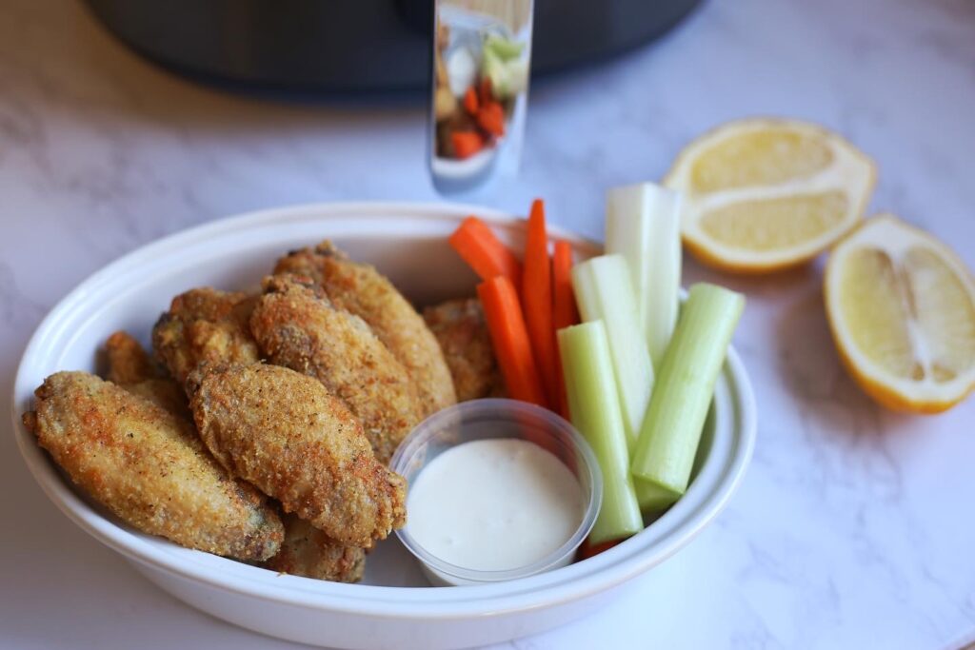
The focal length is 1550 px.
1. Determine whether the celery stick at column 601, row 425 is positioned at a distance of less than 20 centimeters from the camera. Return a boolean.
False
2. Determine whether the cut lemon half at column 768, row 193 is positioned at a distance of less than 150 centimeters from the camera. Return a boolean.
True
3. Determine whether the bowl rim at column 368, row 594 is positioned at a distance of less than 20 centimeters from the camera. Return a boolean.
False
4. Determine whether the clear plastic cup at column 499, row 428 is positioned at a distance of less than 70 centimeters from the camera. Return a boolean.
True
